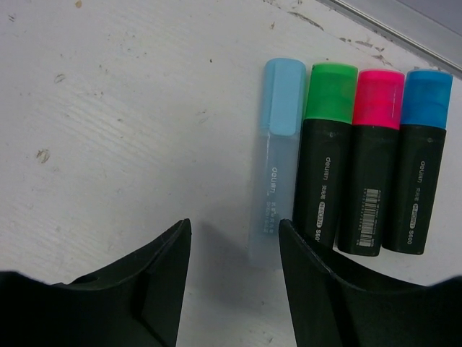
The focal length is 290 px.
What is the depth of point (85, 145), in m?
0.162
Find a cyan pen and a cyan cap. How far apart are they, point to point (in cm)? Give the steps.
Cyan pen: at (276, 155), depth ~ 15.6 cm
Cyan cap: at (284, 74), depth ~ 15.3 cm
Gap in the image plane ~ 4.4 cm
Depth gap = 15.6 - 15.3 = 0.3 cm
Straight-line distance = sqrt(gap in the image plane**2 + depth gap**2) = sqrt(4.4**2 + 0.3**2) = 4.4 cm
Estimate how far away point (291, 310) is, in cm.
11.6
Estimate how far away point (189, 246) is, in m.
0.141
